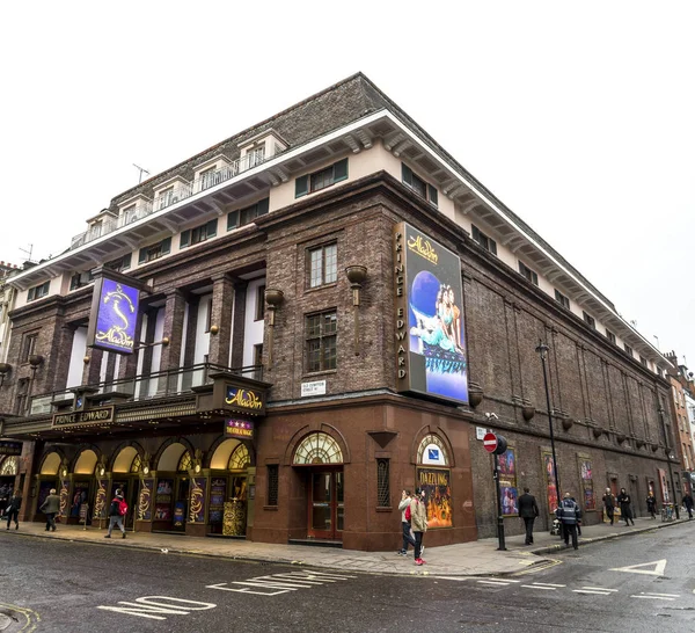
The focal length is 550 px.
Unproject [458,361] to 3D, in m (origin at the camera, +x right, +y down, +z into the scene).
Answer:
(4.20, 1.69, 20.80)

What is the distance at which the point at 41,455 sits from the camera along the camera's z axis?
29203 mm

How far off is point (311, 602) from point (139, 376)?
17.6 meters

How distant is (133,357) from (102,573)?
16.4m

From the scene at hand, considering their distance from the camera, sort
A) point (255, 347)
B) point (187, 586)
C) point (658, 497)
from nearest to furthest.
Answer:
point (187, 586) < point (255, 347) < point (658, 497)

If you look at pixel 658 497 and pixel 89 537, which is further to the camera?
pixel 658 497

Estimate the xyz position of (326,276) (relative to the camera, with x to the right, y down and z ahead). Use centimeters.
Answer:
(-80, -149, 2039)

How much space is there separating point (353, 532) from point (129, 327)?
14.0 metres

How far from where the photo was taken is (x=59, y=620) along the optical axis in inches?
301

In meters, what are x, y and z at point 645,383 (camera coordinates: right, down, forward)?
(26.83, 5.99, 49.25)

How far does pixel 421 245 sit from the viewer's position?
20.0 metres

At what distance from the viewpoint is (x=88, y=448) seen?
26.8 m

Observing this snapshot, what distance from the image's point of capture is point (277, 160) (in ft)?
71.7

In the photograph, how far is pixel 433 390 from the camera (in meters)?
19.0

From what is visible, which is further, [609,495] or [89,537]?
[609,495]

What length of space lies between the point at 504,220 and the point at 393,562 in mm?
17872

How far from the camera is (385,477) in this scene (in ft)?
55.9

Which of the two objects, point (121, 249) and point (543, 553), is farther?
point (121, 249)

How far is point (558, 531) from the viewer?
2153 centimetres

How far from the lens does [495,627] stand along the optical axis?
292 inches

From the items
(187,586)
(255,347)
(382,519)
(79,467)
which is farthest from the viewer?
(79,467)

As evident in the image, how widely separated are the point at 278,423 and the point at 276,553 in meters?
4.89

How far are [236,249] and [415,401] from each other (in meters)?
10.5
